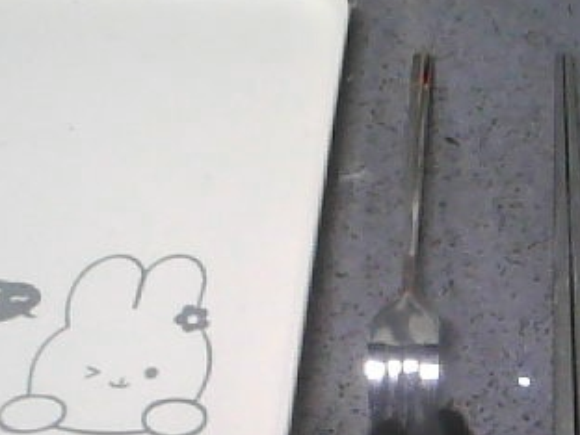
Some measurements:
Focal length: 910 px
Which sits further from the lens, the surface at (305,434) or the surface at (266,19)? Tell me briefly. Probably the surface at (266,19).
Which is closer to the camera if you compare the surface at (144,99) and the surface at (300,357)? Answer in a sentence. Pretty sure it's the surface at (300,357).
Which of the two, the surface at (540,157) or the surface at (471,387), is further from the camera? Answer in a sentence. It would be the surface at (540,157).
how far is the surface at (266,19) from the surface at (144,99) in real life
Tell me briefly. approx 0.069 metres
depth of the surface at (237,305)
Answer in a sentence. I'd say 0.325 metres.
